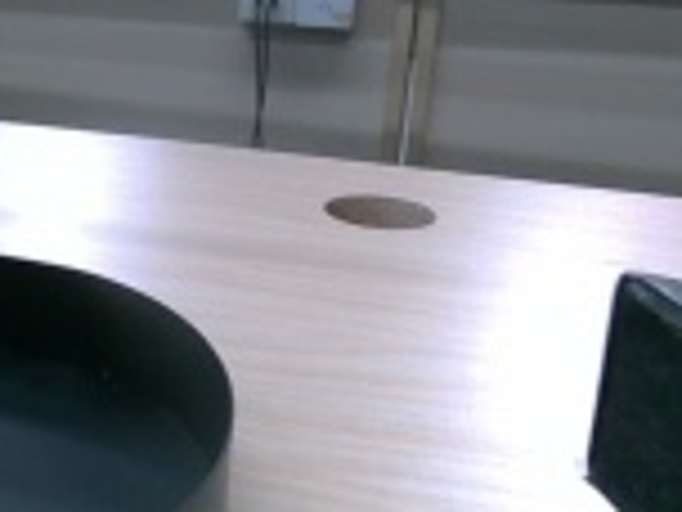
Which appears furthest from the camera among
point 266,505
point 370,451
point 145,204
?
point 145,204

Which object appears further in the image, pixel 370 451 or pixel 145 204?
pixel 145 204

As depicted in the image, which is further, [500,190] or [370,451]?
[500,190]

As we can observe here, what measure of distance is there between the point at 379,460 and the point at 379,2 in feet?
4.126

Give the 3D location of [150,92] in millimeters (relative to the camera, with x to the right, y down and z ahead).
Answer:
(-309, -264, 1549)

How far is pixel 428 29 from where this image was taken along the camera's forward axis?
143.6 centimetres

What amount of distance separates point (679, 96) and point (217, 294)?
1.172m

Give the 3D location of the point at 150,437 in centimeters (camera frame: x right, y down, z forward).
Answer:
(-4.8, 4.6, 24.2)

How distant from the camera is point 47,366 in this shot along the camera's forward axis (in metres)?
0.267

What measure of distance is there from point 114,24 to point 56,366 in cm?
135.1

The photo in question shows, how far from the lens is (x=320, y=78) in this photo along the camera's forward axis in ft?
4.909

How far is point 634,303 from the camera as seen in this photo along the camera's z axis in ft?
0.325

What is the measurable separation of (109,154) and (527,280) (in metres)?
0.234

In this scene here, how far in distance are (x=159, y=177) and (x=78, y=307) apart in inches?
8.88

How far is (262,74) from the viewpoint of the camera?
150.7 cm

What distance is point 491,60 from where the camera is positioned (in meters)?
1.437

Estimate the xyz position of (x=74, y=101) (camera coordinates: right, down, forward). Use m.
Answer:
(-0.446, -0.260, 1.583)

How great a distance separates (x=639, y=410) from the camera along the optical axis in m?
0.099

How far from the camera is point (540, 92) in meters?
1.436

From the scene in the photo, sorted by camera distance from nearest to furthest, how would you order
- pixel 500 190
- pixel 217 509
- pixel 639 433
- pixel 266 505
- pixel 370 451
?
pixel 639 433 → pixel 217 509 → pixel 266 505 → pixel 370 451 → pixel 500 190

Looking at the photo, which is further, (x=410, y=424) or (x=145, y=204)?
(x=145, y=204)

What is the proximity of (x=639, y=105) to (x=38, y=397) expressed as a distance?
1.273 metres

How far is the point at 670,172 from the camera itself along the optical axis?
1430 mm
